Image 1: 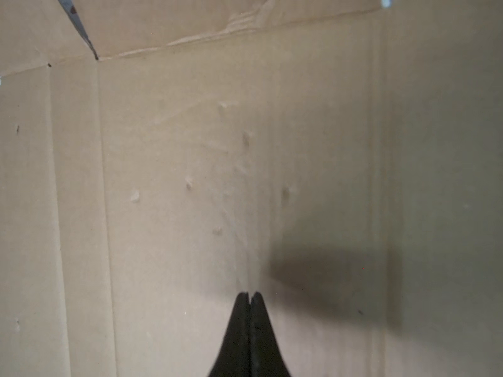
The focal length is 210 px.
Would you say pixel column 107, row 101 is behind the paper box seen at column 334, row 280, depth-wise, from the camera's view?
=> yes
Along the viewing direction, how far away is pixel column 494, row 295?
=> 92 mm
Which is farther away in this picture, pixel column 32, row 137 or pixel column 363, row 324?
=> pixel column 32, row 137
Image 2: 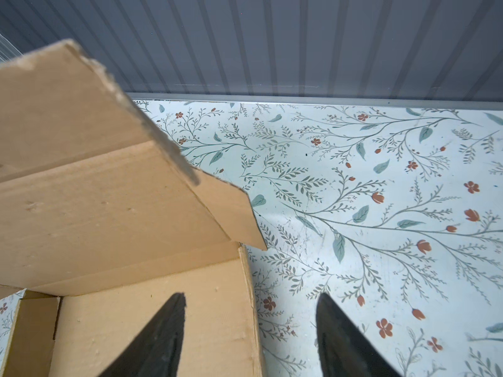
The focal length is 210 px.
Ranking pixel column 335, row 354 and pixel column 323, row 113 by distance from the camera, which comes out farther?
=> pixel column 323, row 113
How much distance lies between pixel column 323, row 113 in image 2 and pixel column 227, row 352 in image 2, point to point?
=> 374 mm
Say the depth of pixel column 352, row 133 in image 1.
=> 101 mm
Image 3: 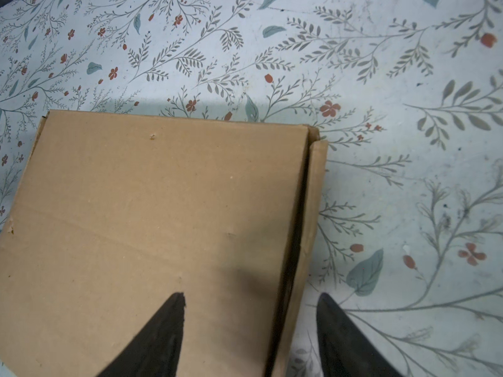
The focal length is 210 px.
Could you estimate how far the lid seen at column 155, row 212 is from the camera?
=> 147 mm
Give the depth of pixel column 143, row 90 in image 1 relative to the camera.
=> 127 mm
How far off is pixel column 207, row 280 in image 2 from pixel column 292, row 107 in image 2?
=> 321 mm
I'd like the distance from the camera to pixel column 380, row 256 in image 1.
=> 102 mm
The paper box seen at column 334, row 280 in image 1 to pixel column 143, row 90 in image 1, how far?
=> 147 mm
